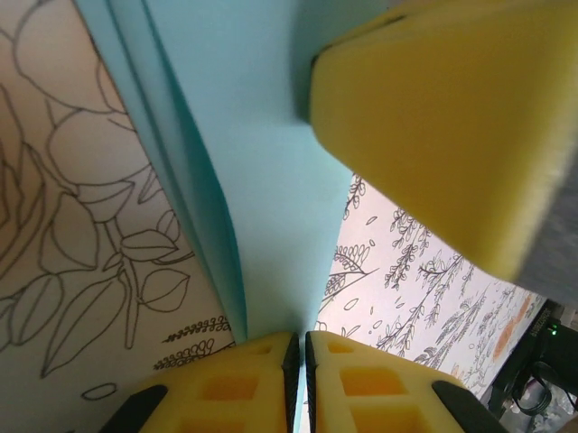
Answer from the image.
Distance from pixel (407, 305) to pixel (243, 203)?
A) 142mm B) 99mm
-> B
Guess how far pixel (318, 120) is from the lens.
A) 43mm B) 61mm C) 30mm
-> B
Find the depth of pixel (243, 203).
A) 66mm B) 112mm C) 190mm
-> A
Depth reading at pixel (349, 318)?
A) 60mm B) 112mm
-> B
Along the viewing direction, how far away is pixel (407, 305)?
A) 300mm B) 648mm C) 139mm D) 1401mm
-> C
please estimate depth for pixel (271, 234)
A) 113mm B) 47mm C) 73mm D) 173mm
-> C
